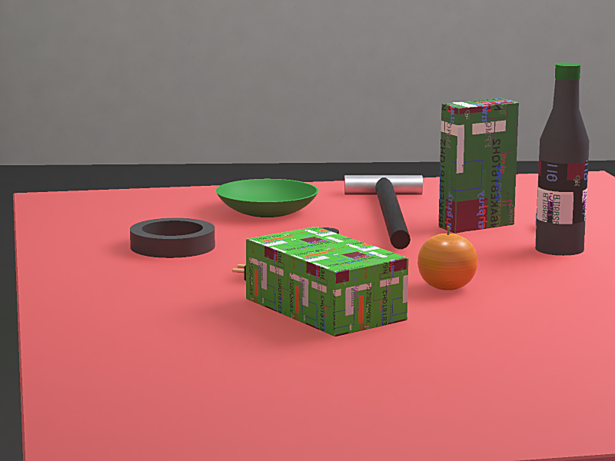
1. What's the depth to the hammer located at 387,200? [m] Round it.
2.1m
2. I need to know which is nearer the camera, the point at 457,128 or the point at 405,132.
The point at 457,128
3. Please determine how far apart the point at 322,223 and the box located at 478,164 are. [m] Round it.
0.2m
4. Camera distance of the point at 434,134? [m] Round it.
5.4m
